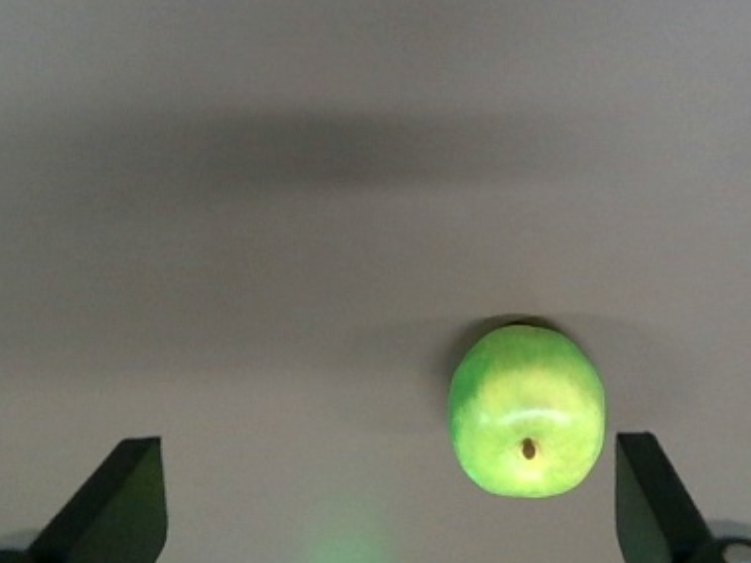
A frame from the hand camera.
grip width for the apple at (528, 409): 7.8 cm
